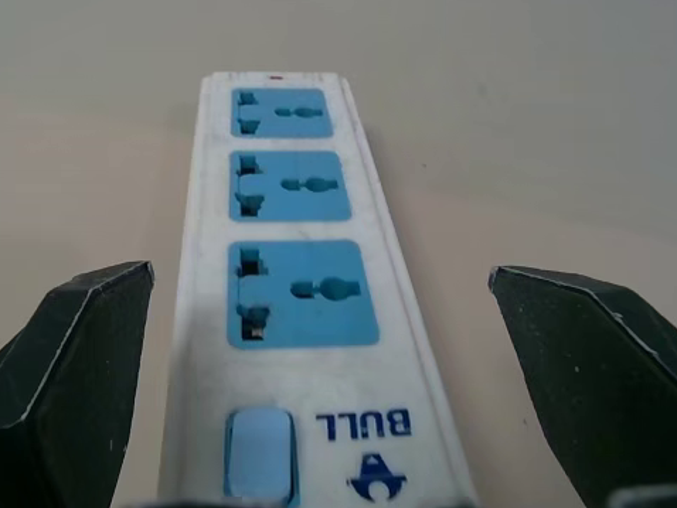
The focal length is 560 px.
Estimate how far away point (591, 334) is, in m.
0.075
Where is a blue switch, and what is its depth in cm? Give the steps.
Location: (262, 454)
Opposite edges: (224, 458), (296, 458)
Size in the image = 296 - 224 = 72 px
Actual size ≈ 1.3 cm
Depth = focal length * actual size / size in the image = 560 * 1.3 / 72 = 10.1 cm
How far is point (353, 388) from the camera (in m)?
0.108
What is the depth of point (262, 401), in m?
0.105
